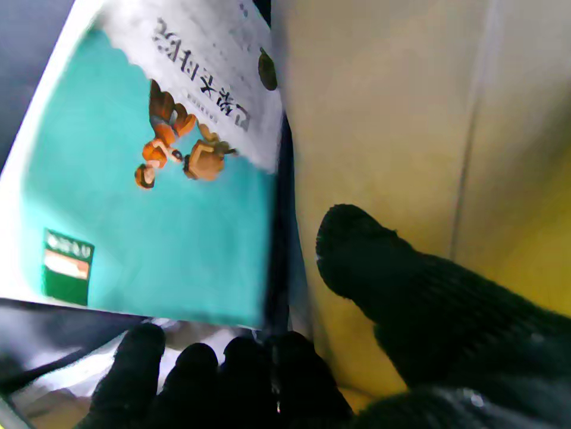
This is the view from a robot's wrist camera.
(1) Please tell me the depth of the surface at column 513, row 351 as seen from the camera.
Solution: 5 centimetres.
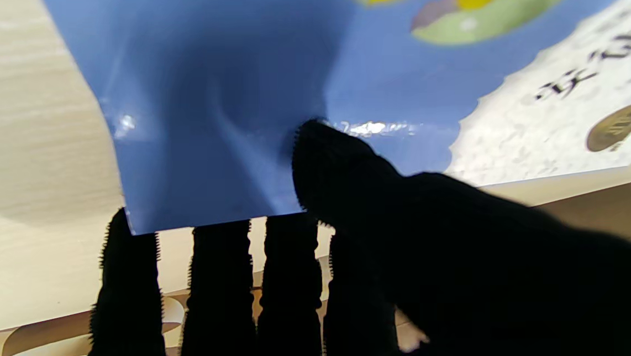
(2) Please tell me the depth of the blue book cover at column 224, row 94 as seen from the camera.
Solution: 8 centimetres.
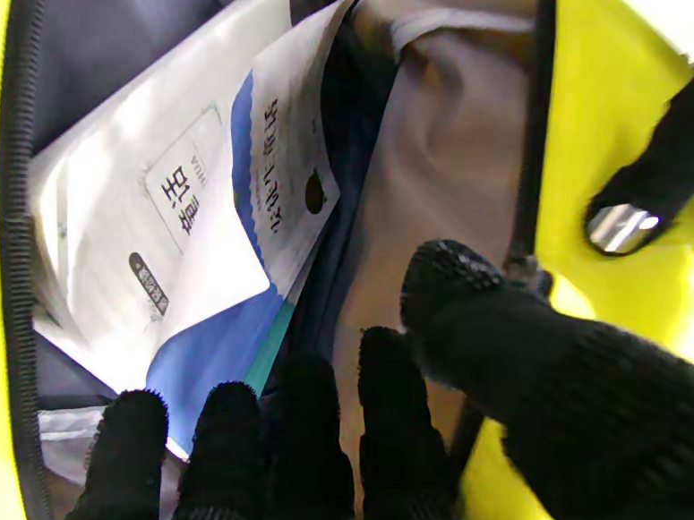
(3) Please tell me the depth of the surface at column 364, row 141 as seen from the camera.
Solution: 30 centimetres.
